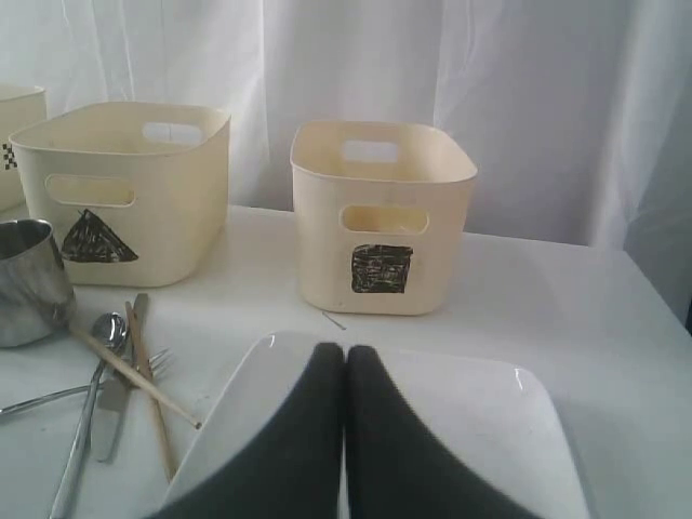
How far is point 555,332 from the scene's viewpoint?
1.734 ft

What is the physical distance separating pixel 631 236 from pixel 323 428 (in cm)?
78.0

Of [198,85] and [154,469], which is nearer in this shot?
[154,469]

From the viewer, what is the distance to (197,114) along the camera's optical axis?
69.8cm

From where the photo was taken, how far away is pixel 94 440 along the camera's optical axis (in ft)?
1.234

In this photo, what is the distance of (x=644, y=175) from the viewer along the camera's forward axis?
708mm

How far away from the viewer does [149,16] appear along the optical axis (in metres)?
0.754

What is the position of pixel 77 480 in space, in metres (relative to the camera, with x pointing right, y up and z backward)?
(-0.173, -0.158, -0.348)

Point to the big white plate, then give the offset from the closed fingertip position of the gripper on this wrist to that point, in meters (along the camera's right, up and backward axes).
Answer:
(475, 433), offset (0.097, -0.113, -0.277)

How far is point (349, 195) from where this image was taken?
471 mm

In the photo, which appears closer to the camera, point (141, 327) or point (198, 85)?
point (141, 327)

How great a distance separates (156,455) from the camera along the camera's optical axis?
0.369m

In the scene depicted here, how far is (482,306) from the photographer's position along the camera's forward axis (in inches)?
22.30

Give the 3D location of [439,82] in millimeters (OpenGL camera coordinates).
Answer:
(128, 208, -721)

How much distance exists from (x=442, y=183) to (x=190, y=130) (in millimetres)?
389

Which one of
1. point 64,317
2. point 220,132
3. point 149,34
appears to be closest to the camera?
point 64,317

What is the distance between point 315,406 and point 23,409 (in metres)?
0.406
